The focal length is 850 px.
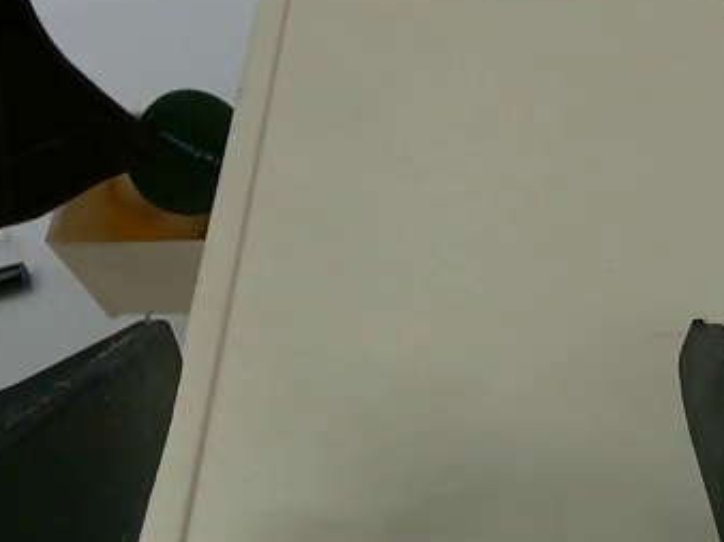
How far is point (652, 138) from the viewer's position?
25.8 centimetres

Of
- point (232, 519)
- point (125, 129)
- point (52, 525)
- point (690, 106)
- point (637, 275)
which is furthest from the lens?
point (125, 129)

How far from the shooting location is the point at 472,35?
285 millimetres

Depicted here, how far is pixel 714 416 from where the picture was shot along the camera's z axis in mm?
128

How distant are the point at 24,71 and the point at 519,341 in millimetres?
180

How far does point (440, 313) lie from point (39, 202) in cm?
15.5

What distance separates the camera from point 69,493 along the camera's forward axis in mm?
111

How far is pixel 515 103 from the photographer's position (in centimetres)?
26.9

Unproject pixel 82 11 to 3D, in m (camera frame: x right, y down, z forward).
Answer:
(-0.211, -0.197, 0.644)

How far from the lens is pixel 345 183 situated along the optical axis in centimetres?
26.1

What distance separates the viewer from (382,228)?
25.2cm

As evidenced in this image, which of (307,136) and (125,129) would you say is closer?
(307,136)

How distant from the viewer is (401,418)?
223mm

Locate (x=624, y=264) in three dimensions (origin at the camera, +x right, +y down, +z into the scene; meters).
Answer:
(0.075, -0.002, 0.238)

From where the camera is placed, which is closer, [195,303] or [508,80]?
[195,303]

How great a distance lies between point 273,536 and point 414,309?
7.0cm

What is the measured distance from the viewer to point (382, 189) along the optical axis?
25.8 cm

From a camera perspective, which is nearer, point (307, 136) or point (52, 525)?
point (52, 525)

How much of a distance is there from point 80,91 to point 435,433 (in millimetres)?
178

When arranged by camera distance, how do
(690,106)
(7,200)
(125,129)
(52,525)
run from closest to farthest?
1. (52,525)
2. (690,106)
3. (7,200)
4. (125,129)

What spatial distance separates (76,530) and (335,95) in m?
0.190

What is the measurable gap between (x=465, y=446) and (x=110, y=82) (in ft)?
1.555

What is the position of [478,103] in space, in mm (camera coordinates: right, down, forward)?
(38, -54, 270)
